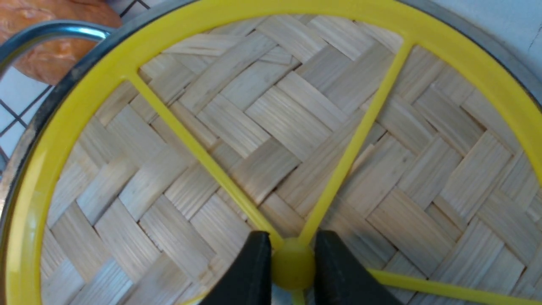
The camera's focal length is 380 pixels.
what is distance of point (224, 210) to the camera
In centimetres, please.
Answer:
13.9cm.
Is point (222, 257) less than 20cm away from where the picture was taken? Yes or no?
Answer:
Yes.
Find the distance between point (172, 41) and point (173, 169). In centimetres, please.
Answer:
6.2cm.
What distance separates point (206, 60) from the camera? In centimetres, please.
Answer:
16.7cm.
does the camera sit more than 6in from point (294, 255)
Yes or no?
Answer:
No.
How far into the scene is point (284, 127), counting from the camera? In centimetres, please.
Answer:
15.0cm.
